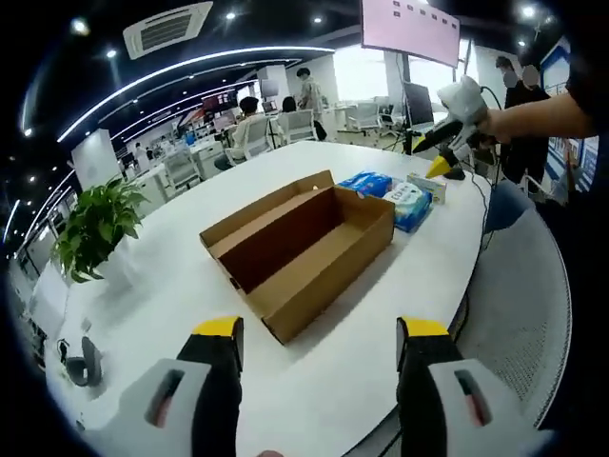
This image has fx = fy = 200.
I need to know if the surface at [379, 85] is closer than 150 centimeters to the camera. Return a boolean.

False

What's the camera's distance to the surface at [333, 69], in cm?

About 428.2 centimeters from the camera.

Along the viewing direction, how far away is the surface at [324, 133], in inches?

About 124.5 inches from the camera.

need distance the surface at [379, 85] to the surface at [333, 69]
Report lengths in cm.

They're about 148.9 centimeters apart.

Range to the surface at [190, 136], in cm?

That's 423.5 centimeters.

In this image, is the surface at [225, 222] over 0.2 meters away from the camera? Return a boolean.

True

